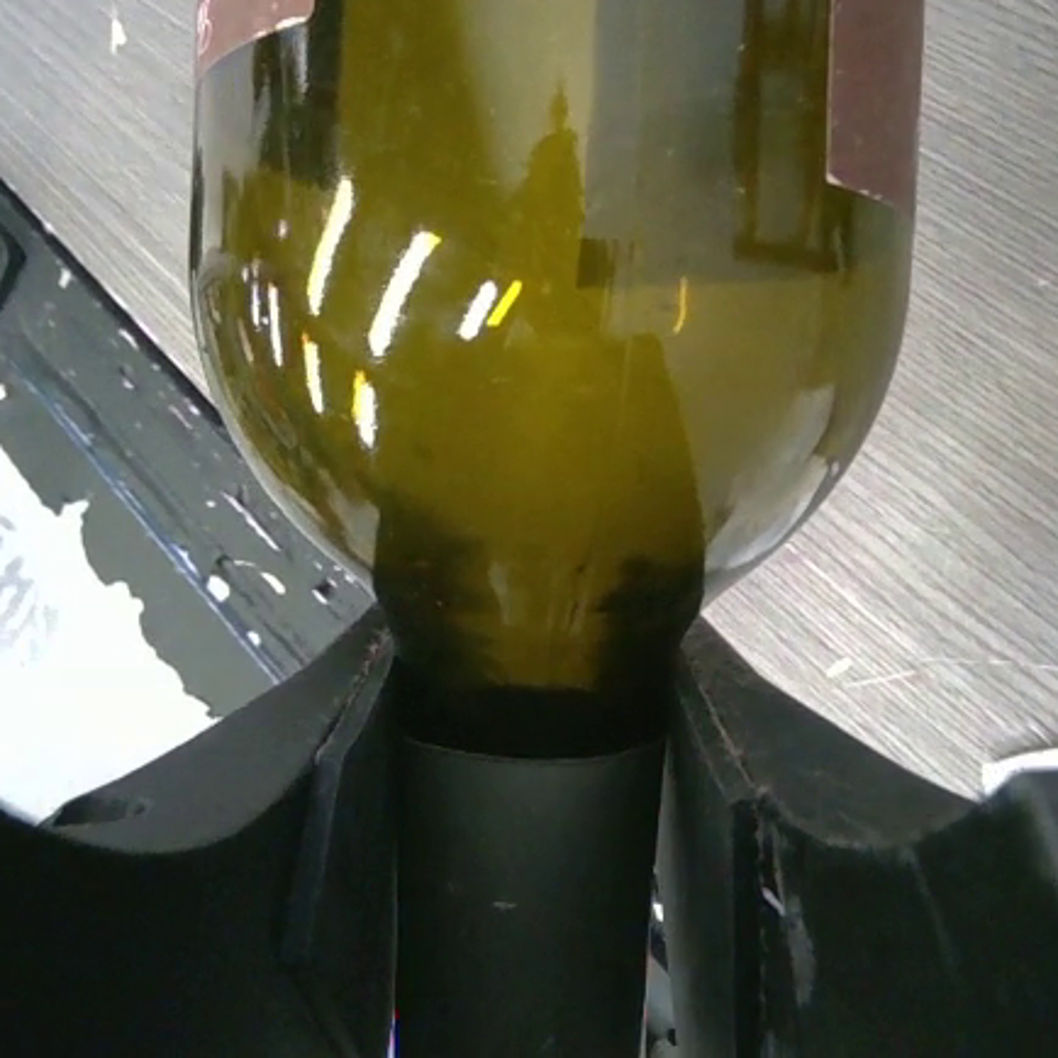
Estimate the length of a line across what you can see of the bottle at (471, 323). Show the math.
True span ≈ 6.5 cm
Edges: (198, 323), (900, 323)
Span in the image = 900 - 198 = 702 px
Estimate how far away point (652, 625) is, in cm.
9.8
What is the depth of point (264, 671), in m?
0.440
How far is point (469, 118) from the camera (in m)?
0.079
